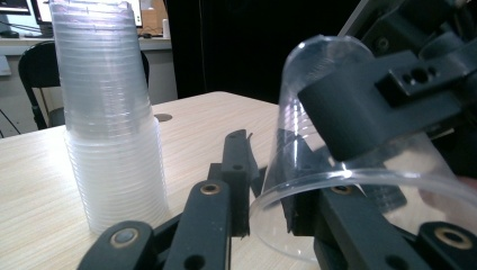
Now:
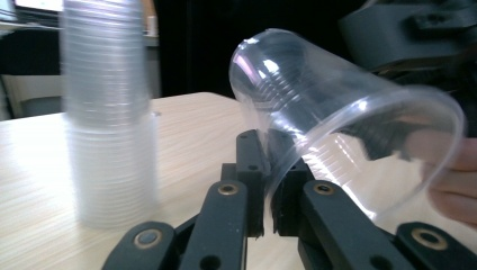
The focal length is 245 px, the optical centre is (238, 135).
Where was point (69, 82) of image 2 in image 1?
[67, 97]
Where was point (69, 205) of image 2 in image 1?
[82, 215]
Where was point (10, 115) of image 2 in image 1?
[37, 125]
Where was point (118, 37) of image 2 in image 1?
[113, 46]
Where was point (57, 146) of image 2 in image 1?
hidden
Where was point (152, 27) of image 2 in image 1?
[166, 30]
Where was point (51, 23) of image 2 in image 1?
hidden
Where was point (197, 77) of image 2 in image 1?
[211, 76]
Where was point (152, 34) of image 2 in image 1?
[166, 37]
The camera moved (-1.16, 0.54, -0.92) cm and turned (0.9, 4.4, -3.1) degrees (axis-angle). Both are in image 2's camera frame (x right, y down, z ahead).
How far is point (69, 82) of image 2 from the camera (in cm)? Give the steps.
Match in image 1: (67, 97)
Lens distortion: small
Corrected for the turn = (67, 97) rotated by (-0.9, -4.4, 3.1) degrees = (40, 89)
Shift in x = 40 - 69 = -29 px
Pixels from centre = 40 - 238 = -198 px
Depth = (focal length · move right - pixels from centre · move ahead) / shift = (245 · (-1.16) - (-198) · (-0.92)) / (-29) = (-284.2 - 182.16) / (-29) = -466.36 / (-29) = 16.1 cm
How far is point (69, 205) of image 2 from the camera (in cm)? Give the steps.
Match in image 1: (82, 215)
Lens distortion: small
Corrected for the turn = (82, 215) rotated by (-0.9, -4.4, 3.1) degrees = (49, 214)
Shift in x = 49 - 69 = -20 px
Pixels from centre = 49 - 238 = -189 px
Depth = (focal length · move right - pixels from centre · move ahead) / shift = (245 · (-1.16) - (-189) · (-0.92)) / (-20) = (-284.2 - 173.88) / (-20) = -458.08 / (-20) = 22.9 cm
